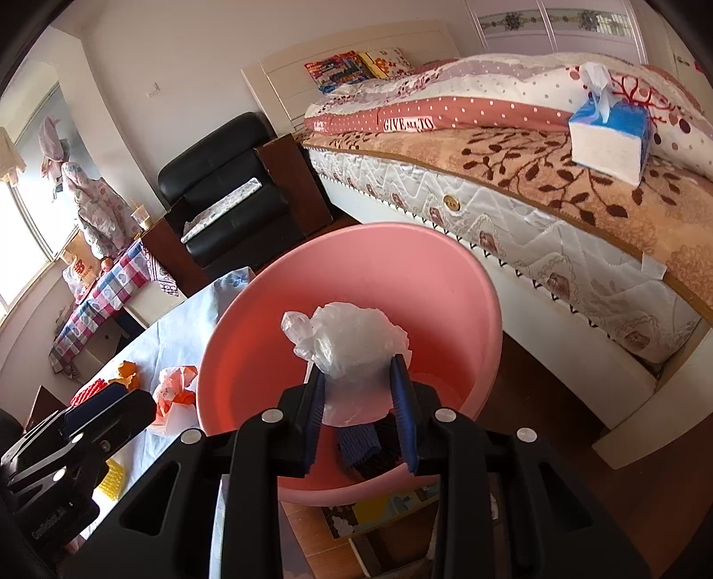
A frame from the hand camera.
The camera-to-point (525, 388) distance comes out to 0.484 metres.
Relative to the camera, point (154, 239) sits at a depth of 1.076 metres.
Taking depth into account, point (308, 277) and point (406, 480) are 0.216 metres apart.
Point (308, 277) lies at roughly 0.276 metres from the camera.
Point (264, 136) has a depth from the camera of 1.516 metres.
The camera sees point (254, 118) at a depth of 1.458 metres.
